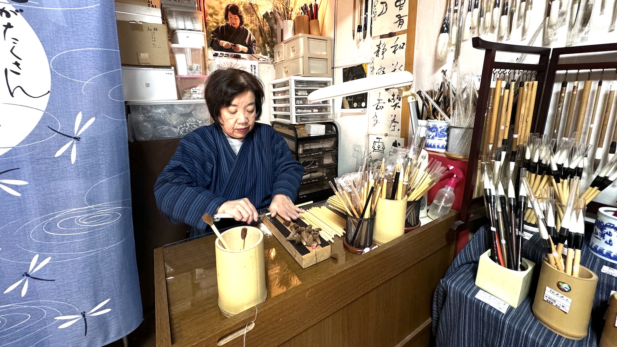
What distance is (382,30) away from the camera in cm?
200

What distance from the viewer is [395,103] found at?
2010mm

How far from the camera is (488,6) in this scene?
1386 mm

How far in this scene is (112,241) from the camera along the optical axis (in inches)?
43.9

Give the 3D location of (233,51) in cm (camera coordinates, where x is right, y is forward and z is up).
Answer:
(-73, 266, 119)

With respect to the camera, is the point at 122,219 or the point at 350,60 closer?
the point at 122,219

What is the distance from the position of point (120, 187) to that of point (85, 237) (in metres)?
0.22

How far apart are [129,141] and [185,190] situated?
36.1 inches

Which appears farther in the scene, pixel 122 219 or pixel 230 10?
pixel 230 10

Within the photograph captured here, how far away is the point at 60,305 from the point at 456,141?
5.80 ft

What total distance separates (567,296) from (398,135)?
4.61 ft

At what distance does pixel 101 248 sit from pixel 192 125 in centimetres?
112

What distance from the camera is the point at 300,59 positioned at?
239cm

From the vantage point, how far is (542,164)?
101 cm

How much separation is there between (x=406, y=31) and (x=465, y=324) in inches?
67.5

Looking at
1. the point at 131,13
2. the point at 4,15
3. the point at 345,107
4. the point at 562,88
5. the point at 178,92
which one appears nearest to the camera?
the point at 4,15

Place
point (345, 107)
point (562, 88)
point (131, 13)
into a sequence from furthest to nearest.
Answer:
point (345, 107), point (131, 13), point (562, 88)

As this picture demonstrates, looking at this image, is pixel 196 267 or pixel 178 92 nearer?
pixel 196 267

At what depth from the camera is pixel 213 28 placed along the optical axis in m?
2.53

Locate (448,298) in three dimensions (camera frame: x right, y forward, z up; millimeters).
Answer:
(523, 1020, -469)

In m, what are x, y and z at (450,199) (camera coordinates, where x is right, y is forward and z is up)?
(0.63, 1.21, -0.11)

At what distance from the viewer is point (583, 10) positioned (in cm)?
111

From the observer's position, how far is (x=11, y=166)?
34.4 inches
